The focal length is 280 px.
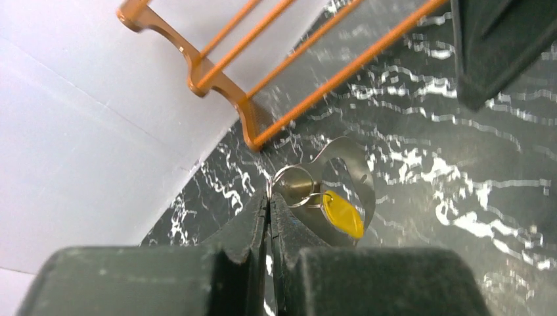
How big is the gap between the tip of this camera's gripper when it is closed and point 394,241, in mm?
211

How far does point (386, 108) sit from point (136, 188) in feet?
1.846

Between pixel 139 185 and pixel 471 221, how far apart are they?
636 millimetres

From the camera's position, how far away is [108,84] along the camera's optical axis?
553mm

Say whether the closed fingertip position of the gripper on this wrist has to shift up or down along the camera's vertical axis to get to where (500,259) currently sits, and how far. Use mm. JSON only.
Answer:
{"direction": "down", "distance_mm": 65}

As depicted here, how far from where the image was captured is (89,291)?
1.18 inches

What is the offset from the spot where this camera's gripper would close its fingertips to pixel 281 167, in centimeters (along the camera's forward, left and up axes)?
(33.4, -1.6, 0.6)

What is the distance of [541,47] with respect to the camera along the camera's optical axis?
12.1 cm

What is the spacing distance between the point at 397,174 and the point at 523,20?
0.749ft

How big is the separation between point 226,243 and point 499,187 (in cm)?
28.9

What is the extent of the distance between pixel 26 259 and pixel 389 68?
32.18 inches

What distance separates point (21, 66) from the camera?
48.4 cm

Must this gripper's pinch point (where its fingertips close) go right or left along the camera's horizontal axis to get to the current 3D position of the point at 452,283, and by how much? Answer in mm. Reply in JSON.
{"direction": "right", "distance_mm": 22}

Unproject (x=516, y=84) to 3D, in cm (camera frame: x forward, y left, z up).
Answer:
(29.7, -25.8, 8.0)

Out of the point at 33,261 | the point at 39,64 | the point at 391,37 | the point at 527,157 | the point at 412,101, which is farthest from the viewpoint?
the point at 33,261

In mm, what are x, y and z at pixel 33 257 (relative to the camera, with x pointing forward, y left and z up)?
(616, 526, -211)

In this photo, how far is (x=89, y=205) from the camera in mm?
628

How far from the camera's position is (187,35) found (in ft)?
1.892

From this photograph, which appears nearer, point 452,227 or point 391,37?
point 452,227

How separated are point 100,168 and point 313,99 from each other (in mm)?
474

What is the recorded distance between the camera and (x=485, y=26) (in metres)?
0.134

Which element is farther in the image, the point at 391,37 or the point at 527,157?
the point at 391,37

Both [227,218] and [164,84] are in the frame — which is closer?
[227,218]

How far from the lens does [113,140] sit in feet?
1.960

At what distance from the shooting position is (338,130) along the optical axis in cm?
43.7

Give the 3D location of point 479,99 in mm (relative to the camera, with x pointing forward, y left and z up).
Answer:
(146, -108, 32)

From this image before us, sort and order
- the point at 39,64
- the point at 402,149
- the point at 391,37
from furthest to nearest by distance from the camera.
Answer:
the point at 39,64
the point at 391,37
the point at 402,149
